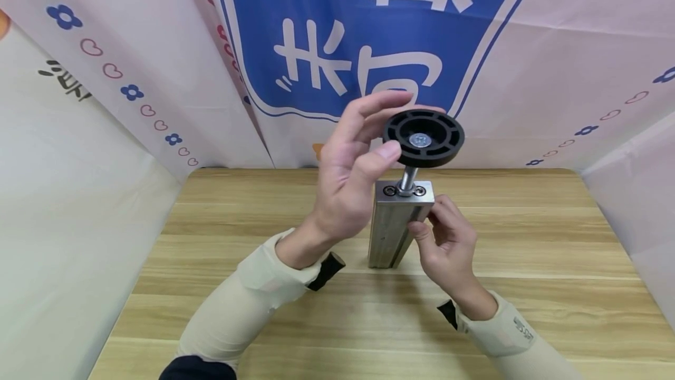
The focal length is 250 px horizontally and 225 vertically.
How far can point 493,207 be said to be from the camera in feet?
1.945

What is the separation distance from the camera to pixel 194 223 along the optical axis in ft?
1.962

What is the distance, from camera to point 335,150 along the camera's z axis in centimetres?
19.1

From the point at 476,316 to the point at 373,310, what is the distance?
214mm

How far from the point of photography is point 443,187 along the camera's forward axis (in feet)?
2.060

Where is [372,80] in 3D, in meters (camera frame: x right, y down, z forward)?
(0.042, -0.187, 0.389)

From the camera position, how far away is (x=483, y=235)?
549 millimetres

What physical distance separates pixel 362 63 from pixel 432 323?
19.64 inches

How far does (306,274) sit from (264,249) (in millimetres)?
48

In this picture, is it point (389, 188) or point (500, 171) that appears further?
point (500, 171)

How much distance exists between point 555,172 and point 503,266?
33.0 cm

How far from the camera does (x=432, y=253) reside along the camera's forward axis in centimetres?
29.5

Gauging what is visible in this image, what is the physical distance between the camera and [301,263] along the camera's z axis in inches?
9.48

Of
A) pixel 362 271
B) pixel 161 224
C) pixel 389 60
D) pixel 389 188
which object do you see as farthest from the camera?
pixel 161 224

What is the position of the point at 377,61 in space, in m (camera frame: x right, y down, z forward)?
(0.045, -0.205, 0.362)

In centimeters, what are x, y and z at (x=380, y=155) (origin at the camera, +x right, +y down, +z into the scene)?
(2.4, -2.7, 17.1)

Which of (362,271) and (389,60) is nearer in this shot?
(389,60)

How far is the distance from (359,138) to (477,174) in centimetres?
53.7

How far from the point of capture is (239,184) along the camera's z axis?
0.662 metres

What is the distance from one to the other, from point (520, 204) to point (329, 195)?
586 mm

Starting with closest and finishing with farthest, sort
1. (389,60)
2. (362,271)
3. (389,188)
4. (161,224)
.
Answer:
(389,188) < (389,60) < (362,271) < (161,224)

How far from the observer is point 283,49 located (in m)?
0.404

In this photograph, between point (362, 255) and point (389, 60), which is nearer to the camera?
point (389, 60)
